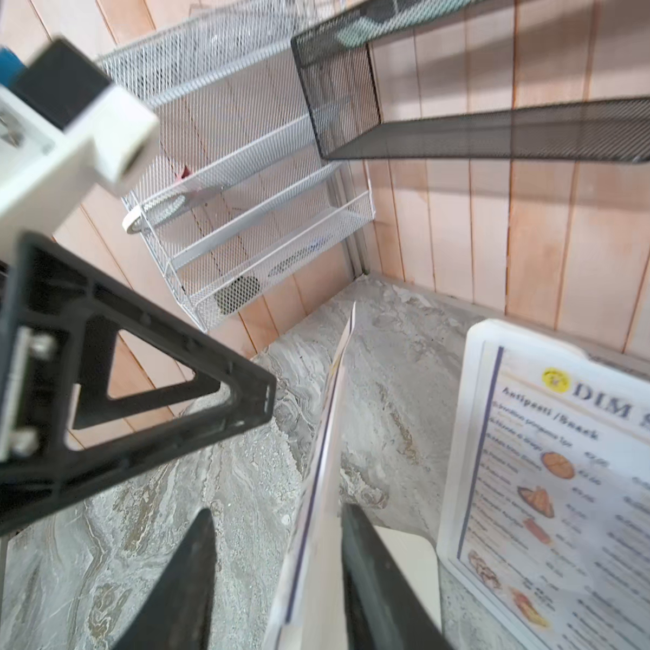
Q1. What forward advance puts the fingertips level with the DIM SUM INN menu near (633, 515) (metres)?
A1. 0.061 m.

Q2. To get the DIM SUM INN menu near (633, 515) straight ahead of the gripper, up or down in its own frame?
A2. Down.

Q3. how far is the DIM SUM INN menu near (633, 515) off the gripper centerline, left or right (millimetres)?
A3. 177 mm right.

